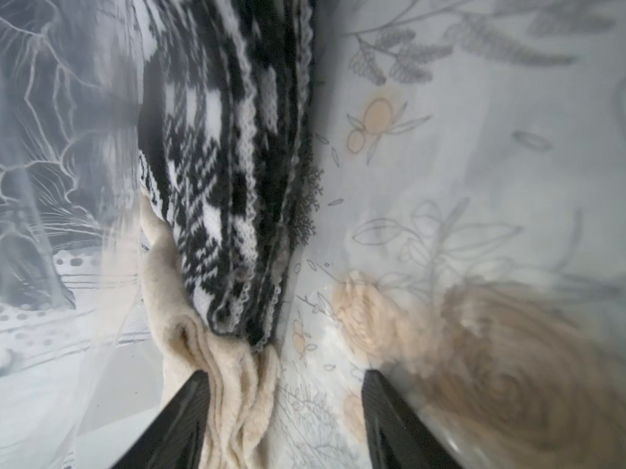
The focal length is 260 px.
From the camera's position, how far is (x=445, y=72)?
0.244ft

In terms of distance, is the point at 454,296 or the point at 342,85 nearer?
the point at 454,296

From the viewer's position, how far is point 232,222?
0.349ft

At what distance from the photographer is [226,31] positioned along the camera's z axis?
0.088 meters

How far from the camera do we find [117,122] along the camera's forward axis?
0.412 m

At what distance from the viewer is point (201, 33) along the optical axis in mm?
92

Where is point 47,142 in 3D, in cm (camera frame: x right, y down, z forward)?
(-41.3, -13.3, 36.4)

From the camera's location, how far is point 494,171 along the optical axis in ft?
0.221

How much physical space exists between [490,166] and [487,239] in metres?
0.017

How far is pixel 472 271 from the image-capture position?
0.238 feet

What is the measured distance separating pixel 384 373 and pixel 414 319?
0.025 meters

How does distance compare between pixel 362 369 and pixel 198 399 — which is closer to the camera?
pixel 198 399

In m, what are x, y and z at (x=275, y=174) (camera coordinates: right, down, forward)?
(-0.016, -0.023, 0.106)

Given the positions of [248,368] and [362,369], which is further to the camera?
[248,368]

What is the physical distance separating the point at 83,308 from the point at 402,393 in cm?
59.1

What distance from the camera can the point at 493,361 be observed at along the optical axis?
0.070 meters

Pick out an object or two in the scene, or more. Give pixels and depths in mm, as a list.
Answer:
- cream fleece (198,332): 127 mm

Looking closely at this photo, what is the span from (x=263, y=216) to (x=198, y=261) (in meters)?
0.045
